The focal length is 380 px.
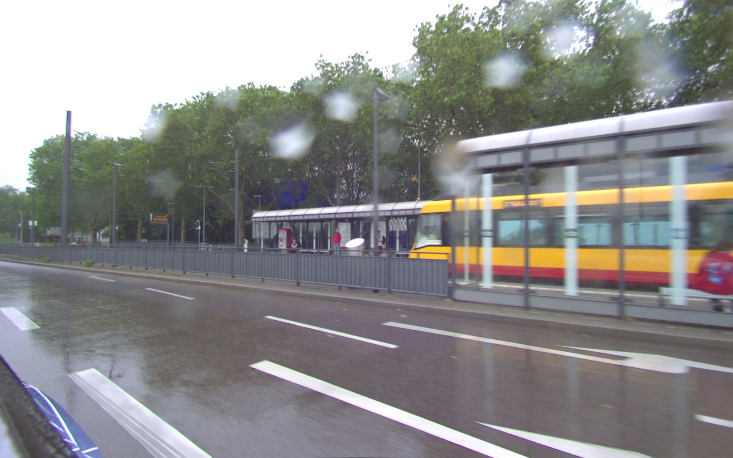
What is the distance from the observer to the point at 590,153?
6092 millimetres

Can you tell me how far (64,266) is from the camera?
2040 centimetres

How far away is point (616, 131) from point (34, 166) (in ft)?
294

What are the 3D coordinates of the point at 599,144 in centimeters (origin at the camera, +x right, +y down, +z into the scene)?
(375, -126, 599)

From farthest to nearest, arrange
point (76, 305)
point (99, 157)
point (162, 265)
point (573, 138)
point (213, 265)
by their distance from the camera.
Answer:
point (99, 157) > point (162, 265) > point (213, 265) > point (76, 305) > point (573, 138)

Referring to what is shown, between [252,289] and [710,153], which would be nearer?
[710,153]

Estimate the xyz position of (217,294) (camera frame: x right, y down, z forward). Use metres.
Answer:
(-4.50, 2.03, 11.99)

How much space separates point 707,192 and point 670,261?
1.98 m

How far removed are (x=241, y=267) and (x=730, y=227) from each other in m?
13.2

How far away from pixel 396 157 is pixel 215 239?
46047mm

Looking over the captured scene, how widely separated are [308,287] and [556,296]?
5.67 metres

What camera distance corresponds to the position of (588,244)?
1179 cm

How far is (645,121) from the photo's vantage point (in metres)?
5.81

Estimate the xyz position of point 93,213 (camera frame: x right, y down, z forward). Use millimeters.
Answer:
(-55931, -2886, 79735)

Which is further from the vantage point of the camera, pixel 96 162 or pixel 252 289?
pixel 96 162

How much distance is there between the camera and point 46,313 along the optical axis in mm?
7482

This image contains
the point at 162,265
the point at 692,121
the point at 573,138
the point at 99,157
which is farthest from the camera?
the point at 99,157

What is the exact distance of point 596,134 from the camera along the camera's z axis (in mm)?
6047

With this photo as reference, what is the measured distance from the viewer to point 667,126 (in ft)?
18.1

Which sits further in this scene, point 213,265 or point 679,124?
point 213,265

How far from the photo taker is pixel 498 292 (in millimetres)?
8265

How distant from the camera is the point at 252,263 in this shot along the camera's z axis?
1102 centimetres

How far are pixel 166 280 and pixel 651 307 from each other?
12937mm
